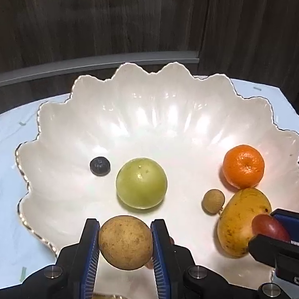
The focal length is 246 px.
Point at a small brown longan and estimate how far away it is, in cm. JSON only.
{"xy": [213, 201], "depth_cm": 22.3}
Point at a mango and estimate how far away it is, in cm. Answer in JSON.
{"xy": [239, 226], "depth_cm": 18.5}
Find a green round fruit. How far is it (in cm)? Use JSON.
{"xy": [142, 183], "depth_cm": 21.2}
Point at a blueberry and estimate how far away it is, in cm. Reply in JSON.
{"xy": [100, 166], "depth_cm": 25.7}
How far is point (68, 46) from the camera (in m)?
0.51
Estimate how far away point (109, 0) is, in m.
0.44
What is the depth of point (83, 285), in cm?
7.5
